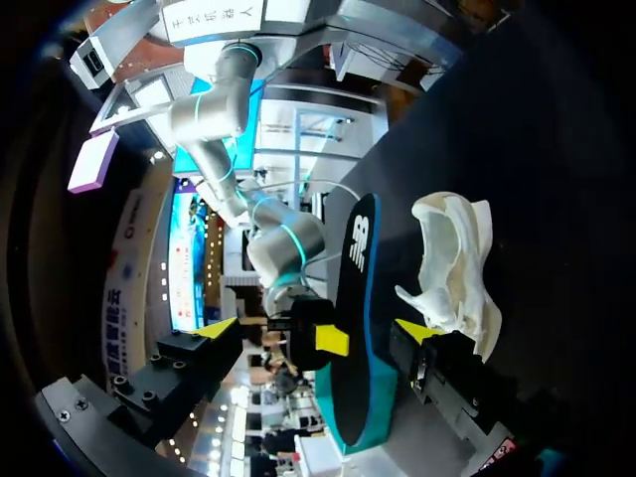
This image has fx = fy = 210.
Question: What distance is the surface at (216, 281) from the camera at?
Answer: 602 cm

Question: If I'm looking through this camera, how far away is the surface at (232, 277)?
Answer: 618 cm

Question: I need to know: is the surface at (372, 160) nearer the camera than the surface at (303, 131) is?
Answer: yes

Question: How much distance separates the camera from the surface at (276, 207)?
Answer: 54 cm

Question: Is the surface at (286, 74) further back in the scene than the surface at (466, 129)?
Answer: yes

